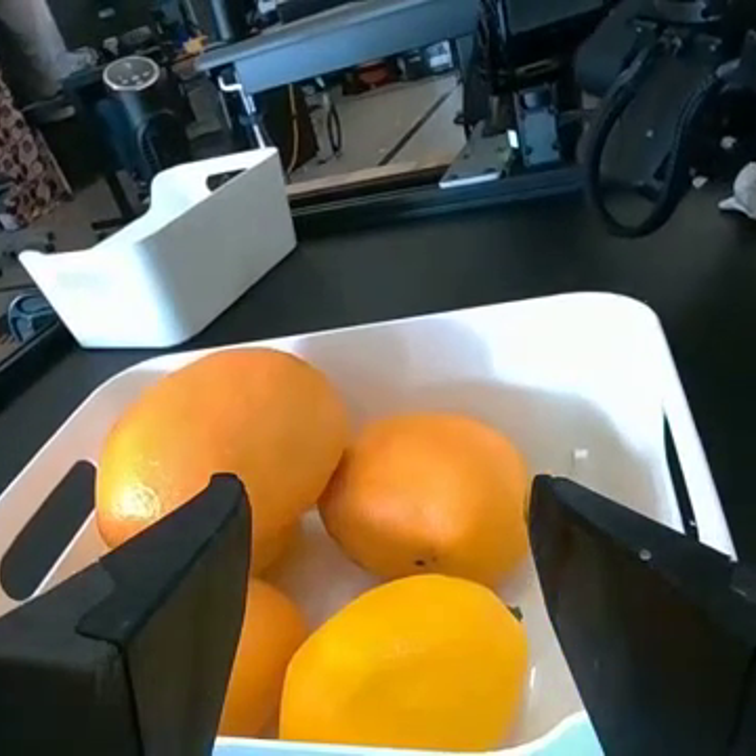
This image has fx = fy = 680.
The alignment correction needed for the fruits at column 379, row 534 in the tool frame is 0.2 inches to the right and 2.3 inches down.
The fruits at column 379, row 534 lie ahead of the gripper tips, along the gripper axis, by 3.3 inches.
